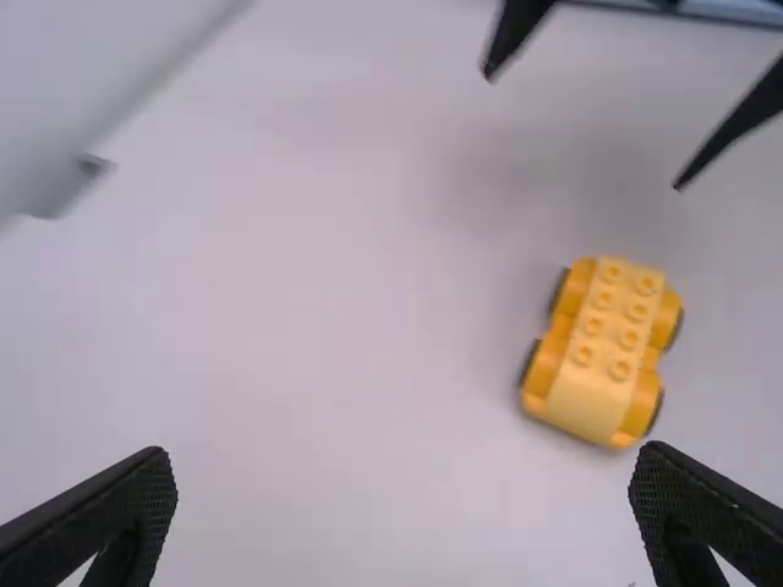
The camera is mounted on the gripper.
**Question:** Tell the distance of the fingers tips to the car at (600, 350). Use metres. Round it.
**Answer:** 0.15 metres

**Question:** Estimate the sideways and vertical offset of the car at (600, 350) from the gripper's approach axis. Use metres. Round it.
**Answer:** right 0.09 metres; down 0.04 metres

